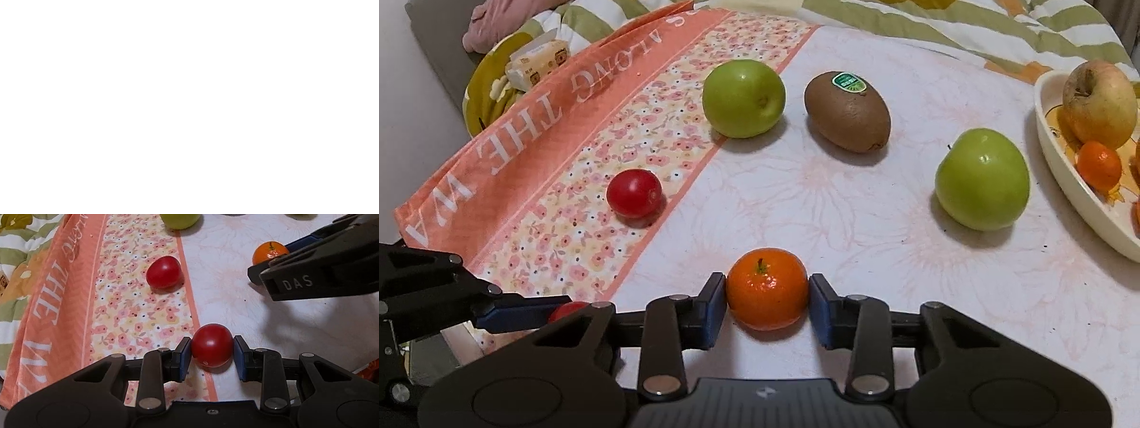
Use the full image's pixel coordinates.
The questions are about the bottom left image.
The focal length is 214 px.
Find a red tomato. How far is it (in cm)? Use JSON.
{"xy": [212, 344], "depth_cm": 13.9}
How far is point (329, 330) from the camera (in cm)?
17.0
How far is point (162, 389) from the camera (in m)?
0.071
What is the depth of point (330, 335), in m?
0.167
